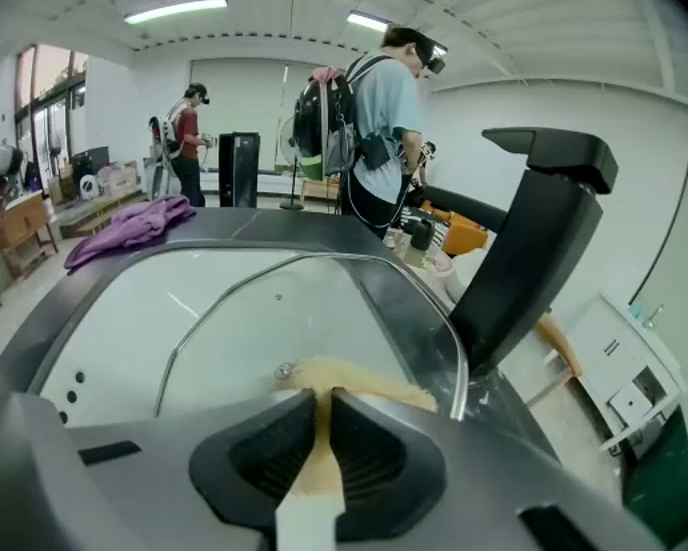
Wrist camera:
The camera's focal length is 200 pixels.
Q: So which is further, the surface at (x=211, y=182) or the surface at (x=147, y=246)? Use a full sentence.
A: Given the surface at (x=211, y=182) and the surface at (x=147, y=246), the farther one from the lens is the surface at (x=211, y=182).
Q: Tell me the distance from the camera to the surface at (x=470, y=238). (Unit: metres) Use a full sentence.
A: From the lens, the surface at (x=470, y=238) is about 2.473 meters away.
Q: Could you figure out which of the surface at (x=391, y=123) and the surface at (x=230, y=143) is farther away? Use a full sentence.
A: Comparing the surface at (x=391, y=123) with the surface at (x=230, y=143), the object at greater depth is the surface at (x=230, y=143).
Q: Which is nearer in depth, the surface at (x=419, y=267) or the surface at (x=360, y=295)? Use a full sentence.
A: When the surface at (x=419, y=267) and the surface at (x=360, y=295) are compared by distance to the camera, the closer is the surface at (x=360, y=295).
